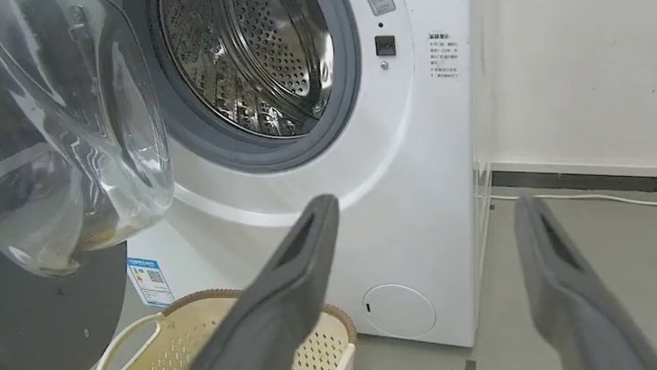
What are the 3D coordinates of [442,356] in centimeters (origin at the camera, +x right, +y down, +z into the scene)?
(17.9, 27.2, 68.4)

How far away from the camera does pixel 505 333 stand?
69.4 cm

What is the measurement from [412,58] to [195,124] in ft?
1.137

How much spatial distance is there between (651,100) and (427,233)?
0.665 meters

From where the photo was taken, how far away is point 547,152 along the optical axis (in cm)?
98.3

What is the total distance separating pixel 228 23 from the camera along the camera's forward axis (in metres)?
0.834

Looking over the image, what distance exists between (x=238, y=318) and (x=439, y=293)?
1.879 feet

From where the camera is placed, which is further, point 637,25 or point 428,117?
point 637,25

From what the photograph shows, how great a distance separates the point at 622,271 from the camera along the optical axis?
0.748 m

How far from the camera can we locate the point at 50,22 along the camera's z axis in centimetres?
38.9

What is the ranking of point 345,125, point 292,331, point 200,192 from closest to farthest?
1. point 292,331
2. point 345,125
3. point 200,192

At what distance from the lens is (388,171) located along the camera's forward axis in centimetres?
54.1

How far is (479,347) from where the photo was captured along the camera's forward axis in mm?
680

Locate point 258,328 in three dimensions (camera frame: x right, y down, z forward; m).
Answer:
(-0.012, 0.025, 0.079)

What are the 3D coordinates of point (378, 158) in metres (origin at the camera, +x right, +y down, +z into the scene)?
(0.062, -0.034, 0.556)

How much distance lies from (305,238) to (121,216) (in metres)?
0.350

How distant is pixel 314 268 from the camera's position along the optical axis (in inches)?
3.62

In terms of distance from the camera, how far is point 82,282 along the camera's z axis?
40.7 centimetres

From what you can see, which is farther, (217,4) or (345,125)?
(217,4)

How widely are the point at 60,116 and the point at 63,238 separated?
9.4 cm

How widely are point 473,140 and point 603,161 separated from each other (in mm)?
659

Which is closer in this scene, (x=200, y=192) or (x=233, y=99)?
(x=200, y=192)

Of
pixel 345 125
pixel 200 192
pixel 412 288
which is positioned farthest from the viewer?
pixel 200 192
